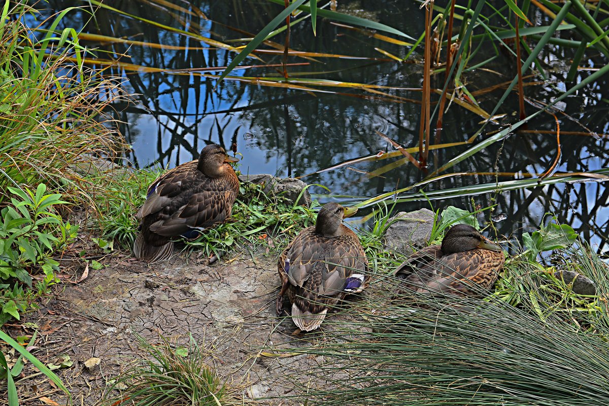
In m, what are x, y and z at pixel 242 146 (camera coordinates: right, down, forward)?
(-0.64, -0.59, 5.86)

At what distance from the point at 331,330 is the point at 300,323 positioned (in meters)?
0.23

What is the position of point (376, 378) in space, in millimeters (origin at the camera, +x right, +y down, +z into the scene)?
(291, 712, 2287)

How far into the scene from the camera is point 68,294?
3529 millimetres

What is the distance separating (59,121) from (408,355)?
2.67m

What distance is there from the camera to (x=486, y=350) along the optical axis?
2.26 metres

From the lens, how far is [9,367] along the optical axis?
115 inches

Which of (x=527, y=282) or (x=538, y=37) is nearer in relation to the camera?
(x=527, y=282)

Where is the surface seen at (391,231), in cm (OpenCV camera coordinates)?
(67, 22, 435)

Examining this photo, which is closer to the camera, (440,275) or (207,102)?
(440,275)

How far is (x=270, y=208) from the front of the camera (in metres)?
4.42

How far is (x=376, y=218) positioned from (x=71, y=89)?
8.20 feet

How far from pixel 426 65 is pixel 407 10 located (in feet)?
12.6

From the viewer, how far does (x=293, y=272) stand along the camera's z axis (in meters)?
3.42

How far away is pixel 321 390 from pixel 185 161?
341cm

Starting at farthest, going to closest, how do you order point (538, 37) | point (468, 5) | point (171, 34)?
point (171, 34), point (538, 37), point (468, 5)

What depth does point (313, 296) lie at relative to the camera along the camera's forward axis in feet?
11.0

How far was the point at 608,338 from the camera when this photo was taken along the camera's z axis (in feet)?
8.45

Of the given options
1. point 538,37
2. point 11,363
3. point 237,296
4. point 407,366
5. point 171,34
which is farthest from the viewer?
point 171,34

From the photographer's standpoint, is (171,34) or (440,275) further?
(171,34)

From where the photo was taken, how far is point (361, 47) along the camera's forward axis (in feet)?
24.5

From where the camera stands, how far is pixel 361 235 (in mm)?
4398

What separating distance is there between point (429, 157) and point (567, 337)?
3481 mm
